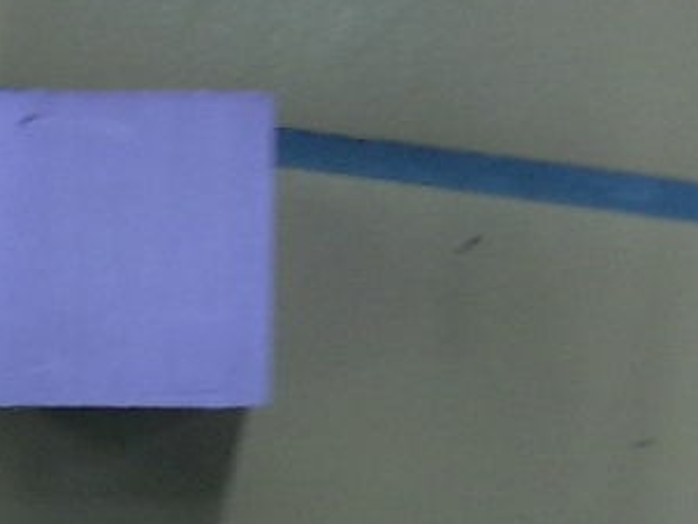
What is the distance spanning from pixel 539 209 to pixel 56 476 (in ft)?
0.469

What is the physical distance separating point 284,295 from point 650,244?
0.097 m

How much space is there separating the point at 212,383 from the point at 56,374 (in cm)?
3.1

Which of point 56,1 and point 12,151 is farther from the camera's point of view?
point 56,1

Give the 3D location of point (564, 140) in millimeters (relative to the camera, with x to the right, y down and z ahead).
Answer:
(55, -31, 292)

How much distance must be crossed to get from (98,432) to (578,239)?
0.441 ft

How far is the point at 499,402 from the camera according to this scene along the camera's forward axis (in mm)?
284

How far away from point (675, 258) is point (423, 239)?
0.218 ft

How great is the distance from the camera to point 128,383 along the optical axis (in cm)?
21.0

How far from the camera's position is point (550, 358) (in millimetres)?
287

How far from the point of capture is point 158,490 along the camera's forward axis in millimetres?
269

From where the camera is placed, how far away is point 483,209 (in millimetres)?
288

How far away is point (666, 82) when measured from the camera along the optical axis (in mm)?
298

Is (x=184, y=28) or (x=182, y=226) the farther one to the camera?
(x=184, y=28)

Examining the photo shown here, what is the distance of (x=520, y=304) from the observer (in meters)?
0.287

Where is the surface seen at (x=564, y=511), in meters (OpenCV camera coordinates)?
(0.055, 0.065, 0.285)

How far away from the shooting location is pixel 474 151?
28.8 cm

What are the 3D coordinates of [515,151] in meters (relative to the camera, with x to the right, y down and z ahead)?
(0.043, -0.028, 0.290)

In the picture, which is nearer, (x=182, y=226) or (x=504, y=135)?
(x=182, y=226)

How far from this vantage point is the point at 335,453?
0.908 feet

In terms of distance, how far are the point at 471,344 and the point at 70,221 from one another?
117mm
